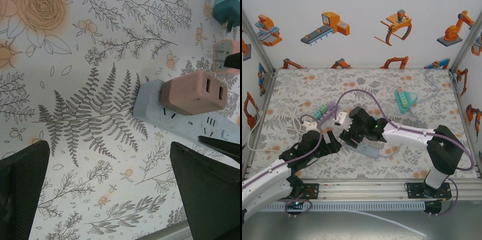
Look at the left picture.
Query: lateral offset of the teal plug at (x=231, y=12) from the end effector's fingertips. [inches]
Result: Right by 6.1 inches.
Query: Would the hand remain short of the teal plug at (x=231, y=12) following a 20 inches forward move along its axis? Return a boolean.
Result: False
